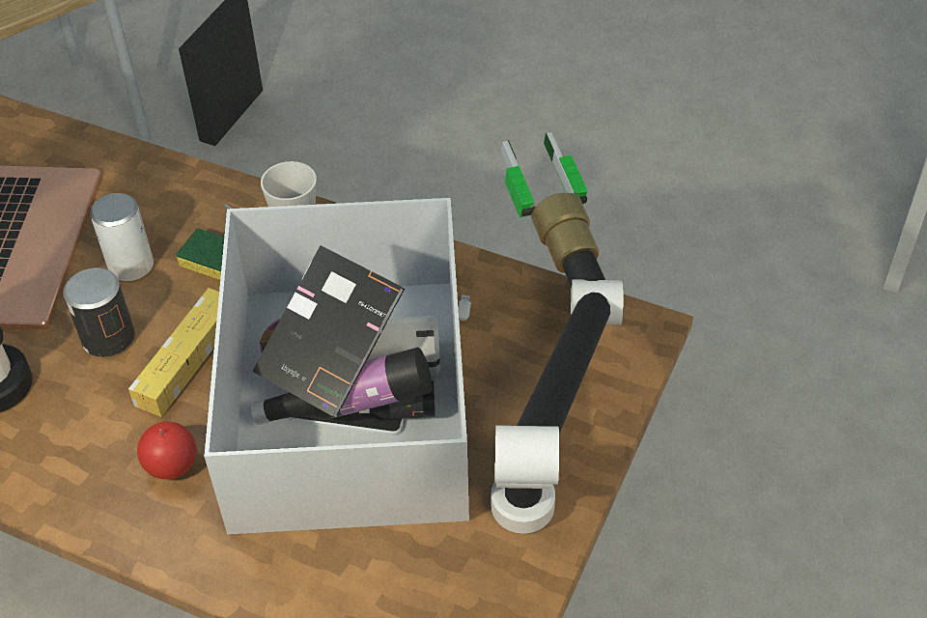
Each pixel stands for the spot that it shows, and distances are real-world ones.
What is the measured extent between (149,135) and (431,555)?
1.884 meters

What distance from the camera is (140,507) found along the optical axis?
1637mm

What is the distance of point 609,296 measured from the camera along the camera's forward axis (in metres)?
1.701

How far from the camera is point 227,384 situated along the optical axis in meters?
1.639

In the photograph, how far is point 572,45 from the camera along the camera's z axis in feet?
11.141

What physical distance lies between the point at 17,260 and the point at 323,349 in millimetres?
566

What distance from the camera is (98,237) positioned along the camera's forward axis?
1.828m

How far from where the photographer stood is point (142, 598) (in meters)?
2.366

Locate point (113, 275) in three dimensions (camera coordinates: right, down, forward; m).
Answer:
(-0.471, -0.045, 1.747)

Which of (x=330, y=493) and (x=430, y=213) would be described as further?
(x=430, y=213)

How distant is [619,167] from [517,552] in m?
1.662

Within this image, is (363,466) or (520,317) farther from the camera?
(520,317)

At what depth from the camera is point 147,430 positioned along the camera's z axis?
1642mm

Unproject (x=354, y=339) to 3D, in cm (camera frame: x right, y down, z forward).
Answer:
(-13.5, 3.8, 161.9)

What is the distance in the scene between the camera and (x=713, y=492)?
2.493m

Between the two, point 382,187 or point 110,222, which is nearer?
point 110,222

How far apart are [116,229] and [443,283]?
464 mm
